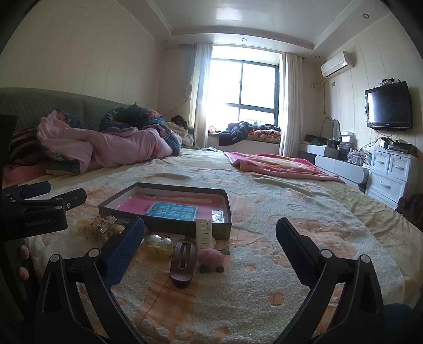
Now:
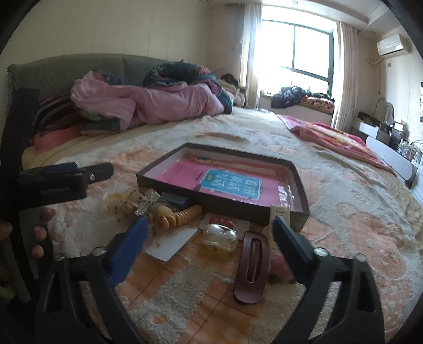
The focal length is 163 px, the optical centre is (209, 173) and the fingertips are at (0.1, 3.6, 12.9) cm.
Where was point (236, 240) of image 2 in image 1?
[171, 245]
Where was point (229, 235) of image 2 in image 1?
[166, 241]
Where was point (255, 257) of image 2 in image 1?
[186, 254]
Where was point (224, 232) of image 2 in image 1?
[162, 239]
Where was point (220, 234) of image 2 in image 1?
[159, 241]
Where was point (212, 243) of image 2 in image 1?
[154, 246]
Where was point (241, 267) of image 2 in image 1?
[174, 259]
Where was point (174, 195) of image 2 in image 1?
[127, 219]
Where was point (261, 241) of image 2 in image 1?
[191, 244]
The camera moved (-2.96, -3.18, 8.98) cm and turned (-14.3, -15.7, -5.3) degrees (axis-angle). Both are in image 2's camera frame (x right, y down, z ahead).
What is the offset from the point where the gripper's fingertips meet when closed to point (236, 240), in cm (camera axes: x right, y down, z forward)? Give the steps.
Same point in image 1: (171, 245)
Lens distortion: small
With the camera's turn undone = (171, 245) rotated by (14.3, 15.7, 5.3) degrees = (213, 198)
Disparity in y = 198 - 240 = -42 px
Pixels from centre = 198 - 173 = 25 px
Depth = (focal length * move down - pixels from centre * move ahead) / disparity = (163 * (-3.18) - 25 * 8.98) / (-42) = (-518.34 - 224.5) / (-42) = -742.84 / (-42) = 17.7 cm
Right of the camera ~ 3.1 cm
Down from the camera ~ 7.8 cm
From the fingertips = (right, down, depth) - fingertips = (3.1, 7.8, 17.7) - (0.1, 3.6, 12.9) = (3.0, 4.2, 4.8) cm
Would the fingertips close on that exact spot? no
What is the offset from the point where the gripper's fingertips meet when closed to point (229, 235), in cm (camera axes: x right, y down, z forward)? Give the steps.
Same point in image 1: (166, 241)
Lens distortion: too large to triangulate
Estimated depth ~ 18.1 cm
Right of the camera ~ 2.3 cm
Down from the camera ~ 7.2 cm
From the fingertips = (right, down, depth) - fingertips = (2.3, 7.2, 18.1) - (0.1, 3.6, 12.9) = (2.2, 3.6, 5.2) cm
Would the fingertips close on that exact spot? no
